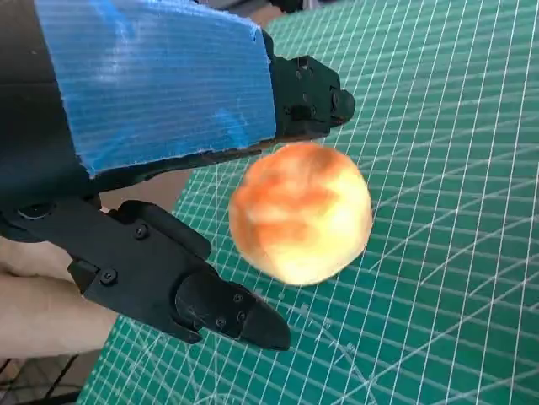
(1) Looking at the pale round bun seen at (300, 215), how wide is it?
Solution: 71 millimeters
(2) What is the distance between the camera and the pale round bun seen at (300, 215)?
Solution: 149 millimeters
